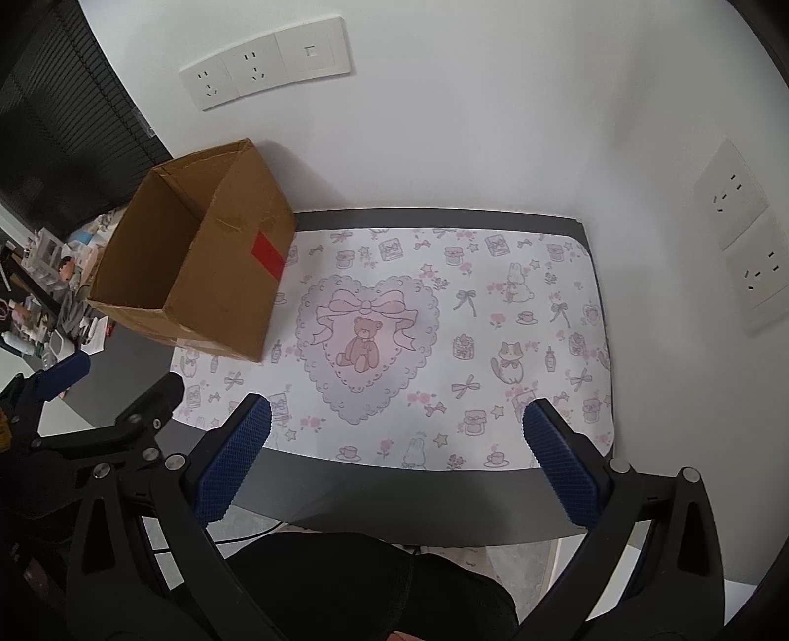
Input: I'd like to know the width of the heart at (x=365, y=341). (Unit: mm) Format: JSON
Output: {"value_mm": 199}
Input: Do you think the cardboard box or the heart at (x=365, y=341) is closer to the camera? Format: JSON
Output: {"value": "cardboard box"}
